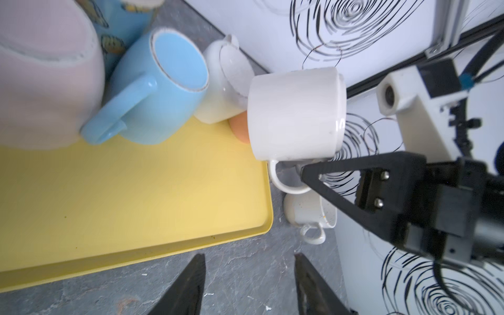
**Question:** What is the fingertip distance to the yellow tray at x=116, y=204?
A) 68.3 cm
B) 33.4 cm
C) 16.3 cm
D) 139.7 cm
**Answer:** C) 16.3 cm

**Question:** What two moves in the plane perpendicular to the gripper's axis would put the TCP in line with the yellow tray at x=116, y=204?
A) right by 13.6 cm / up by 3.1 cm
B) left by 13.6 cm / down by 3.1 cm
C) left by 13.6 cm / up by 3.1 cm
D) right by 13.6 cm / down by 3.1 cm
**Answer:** B) left by 13.6 cm / down by 3.1 cm

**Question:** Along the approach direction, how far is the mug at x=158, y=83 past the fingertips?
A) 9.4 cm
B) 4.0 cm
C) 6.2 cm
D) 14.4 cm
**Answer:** A) 9.4 cm

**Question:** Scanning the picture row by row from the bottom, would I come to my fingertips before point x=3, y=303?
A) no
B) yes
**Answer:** A) no

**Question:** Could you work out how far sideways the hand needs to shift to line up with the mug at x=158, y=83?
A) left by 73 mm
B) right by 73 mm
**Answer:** A) left by 73 mm

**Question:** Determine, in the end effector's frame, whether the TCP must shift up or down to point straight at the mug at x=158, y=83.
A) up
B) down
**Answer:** A) up

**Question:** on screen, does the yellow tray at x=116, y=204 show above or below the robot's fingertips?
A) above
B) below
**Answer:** A) above

